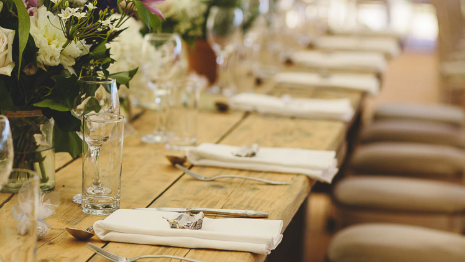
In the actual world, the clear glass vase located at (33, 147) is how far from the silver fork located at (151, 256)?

My estimate is 12in.

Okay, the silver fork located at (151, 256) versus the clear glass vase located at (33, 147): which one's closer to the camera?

The silver fork, it seems.

